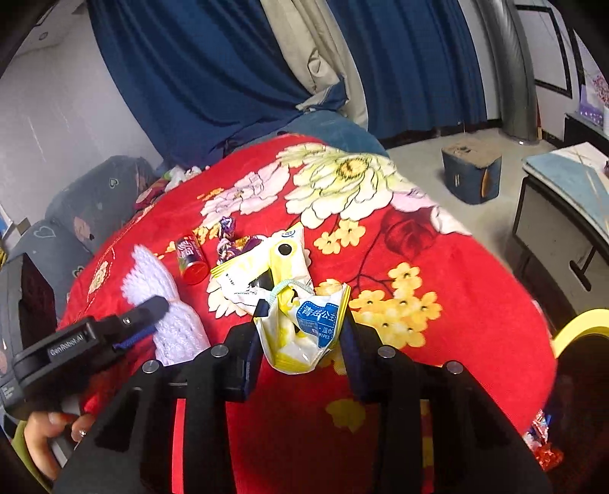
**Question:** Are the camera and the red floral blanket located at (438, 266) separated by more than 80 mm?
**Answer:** yes

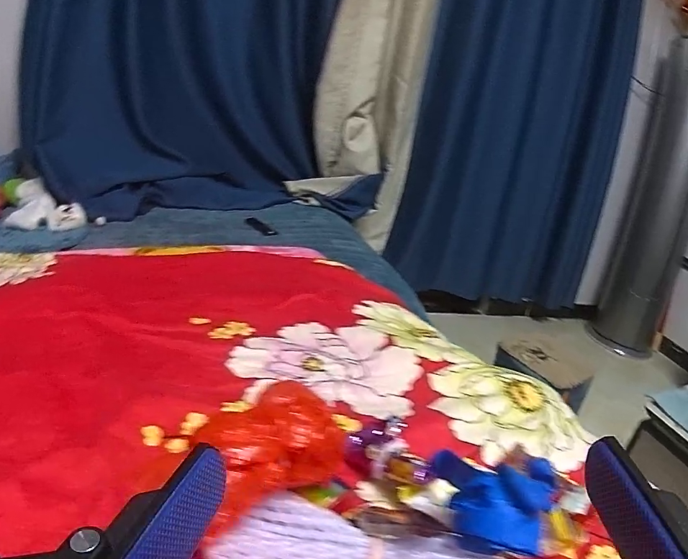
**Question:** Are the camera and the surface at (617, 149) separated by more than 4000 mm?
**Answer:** no

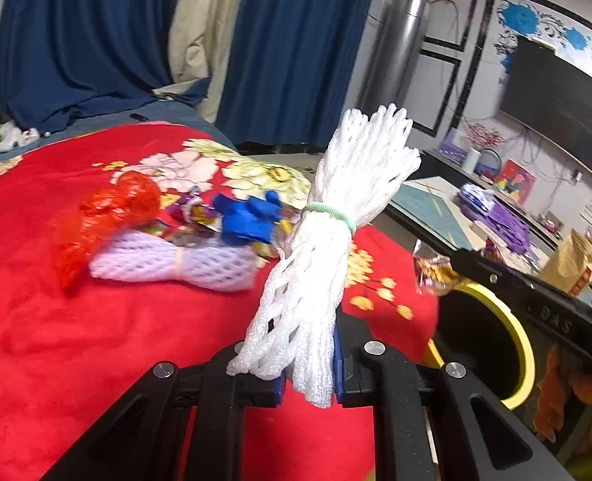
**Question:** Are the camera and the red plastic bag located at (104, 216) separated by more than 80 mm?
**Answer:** yes

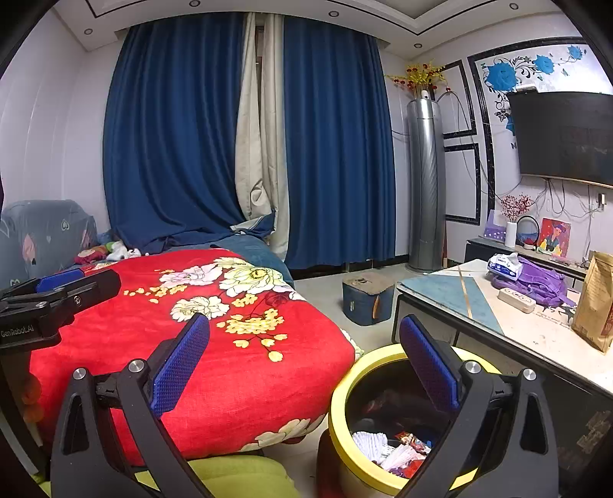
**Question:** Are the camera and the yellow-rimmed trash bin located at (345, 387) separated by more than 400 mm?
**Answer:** no

